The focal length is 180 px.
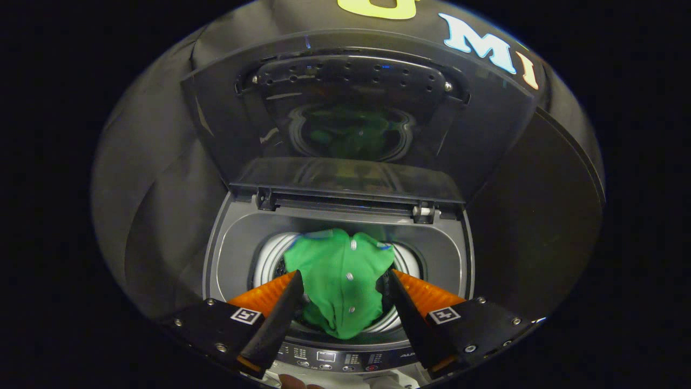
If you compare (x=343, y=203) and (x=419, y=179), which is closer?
(x=419, y=179)

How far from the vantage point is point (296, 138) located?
165 millimetres

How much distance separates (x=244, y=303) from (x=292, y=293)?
0.044m

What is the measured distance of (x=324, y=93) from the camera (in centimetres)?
12.1

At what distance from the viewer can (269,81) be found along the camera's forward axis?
10.5 centimetres

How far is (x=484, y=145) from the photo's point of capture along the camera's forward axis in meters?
0.146

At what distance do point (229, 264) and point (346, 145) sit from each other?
240 mm

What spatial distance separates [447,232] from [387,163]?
151mm

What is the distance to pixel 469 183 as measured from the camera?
0.650 ft

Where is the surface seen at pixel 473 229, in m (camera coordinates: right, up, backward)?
(0.209, -0.054, -0.241)

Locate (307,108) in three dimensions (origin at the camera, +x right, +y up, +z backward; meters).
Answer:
(-0.037, 0.096, -0.136)

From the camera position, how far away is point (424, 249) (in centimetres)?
25.8

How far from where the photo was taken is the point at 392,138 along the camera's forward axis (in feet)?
0.519

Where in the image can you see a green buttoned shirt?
(340, 281)

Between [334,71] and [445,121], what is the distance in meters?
0.112

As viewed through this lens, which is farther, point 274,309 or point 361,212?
point 361,212

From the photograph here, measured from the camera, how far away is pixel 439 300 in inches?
3.36
